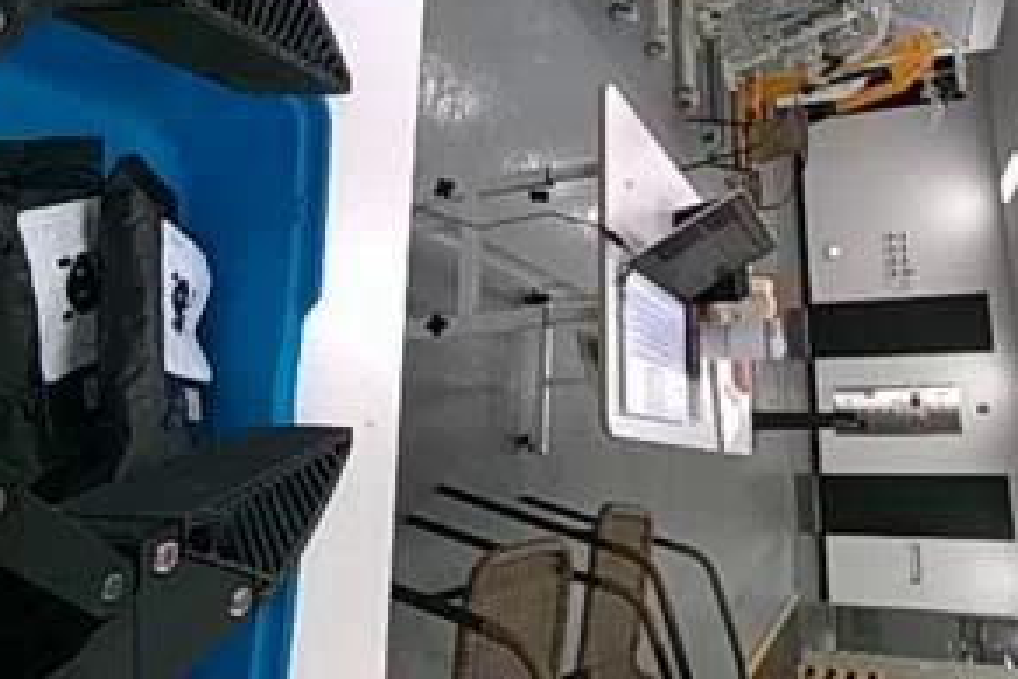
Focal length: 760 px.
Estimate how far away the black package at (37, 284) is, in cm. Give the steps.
Real size ≈ 13.1 cm
Edges: (35, 481), (40, 141)
Apparent size = sqrt((40 - 35)^2 + (481 - 141)^2) = 340 px
Depth = focal length * real size / apparent size = 760 * 13.1 / 340 = 29.3 cm
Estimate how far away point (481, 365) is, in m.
2.210
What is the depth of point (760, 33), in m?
5.544
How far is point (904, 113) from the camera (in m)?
8.158
